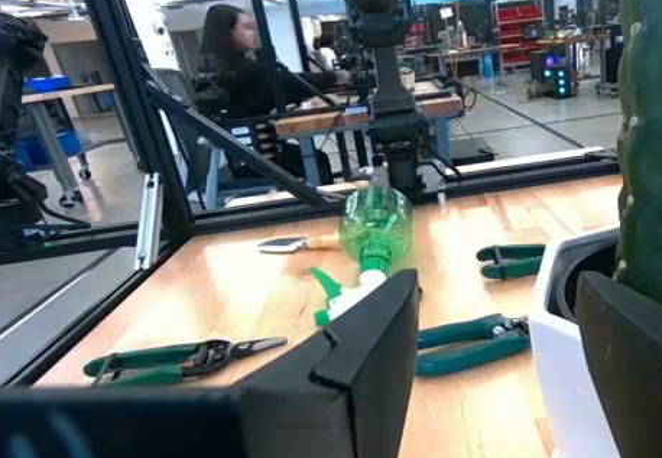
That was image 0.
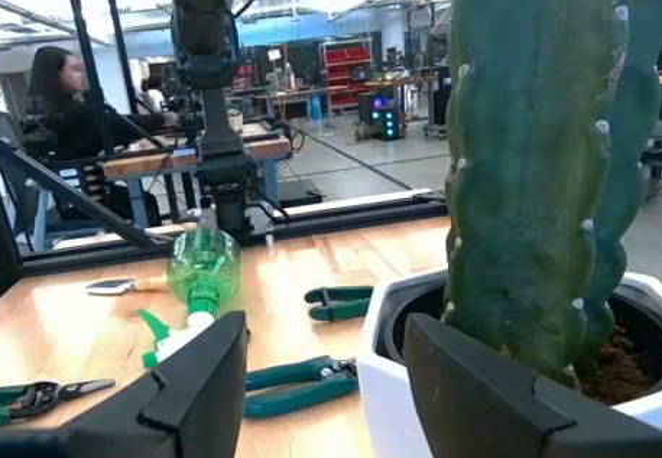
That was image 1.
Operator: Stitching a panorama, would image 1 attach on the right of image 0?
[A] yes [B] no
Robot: A
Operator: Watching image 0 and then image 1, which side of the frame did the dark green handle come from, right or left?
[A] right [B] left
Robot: A
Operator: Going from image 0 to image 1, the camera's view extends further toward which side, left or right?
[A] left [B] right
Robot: B
